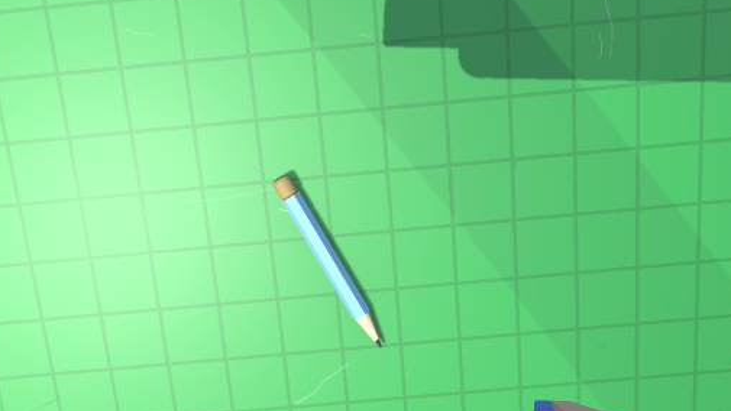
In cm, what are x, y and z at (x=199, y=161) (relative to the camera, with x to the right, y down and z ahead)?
(-7.2, -1.9, 30.5)

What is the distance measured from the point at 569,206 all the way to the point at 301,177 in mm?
118

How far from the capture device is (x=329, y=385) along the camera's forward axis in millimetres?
330

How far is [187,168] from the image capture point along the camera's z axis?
306 mm

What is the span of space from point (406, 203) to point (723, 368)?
0.17 m

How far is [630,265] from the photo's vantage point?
1.061 feet

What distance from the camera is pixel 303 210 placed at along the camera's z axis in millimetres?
304

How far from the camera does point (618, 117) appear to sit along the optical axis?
0.31 metres

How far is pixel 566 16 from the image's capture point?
0.980 feet

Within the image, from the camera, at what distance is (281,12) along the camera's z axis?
293 millimetres

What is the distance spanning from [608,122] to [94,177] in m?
0.22

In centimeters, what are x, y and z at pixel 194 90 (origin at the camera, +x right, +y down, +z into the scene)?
(-7.2, -4.9, 29.9)

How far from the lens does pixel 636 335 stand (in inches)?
13.02

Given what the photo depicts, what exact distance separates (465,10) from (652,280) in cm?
14.7
